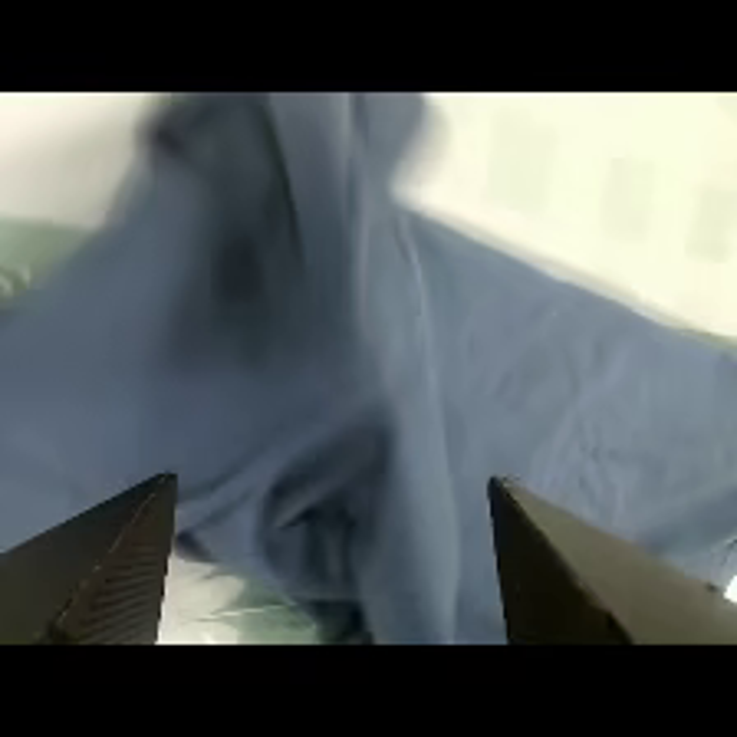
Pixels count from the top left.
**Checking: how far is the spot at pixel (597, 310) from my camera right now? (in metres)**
0.395 m or so.

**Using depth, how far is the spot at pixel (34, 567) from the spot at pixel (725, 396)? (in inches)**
It comes to 18.8 in.

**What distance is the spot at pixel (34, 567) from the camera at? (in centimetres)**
That's 8.5 cm.

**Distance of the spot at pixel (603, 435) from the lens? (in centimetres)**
The depth is 41.7 cm.

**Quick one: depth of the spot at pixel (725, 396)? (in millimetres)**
The camera is 480 mm from the spot at pixel (725, 396).

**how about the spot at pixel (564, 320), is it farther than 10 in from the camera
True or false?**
true

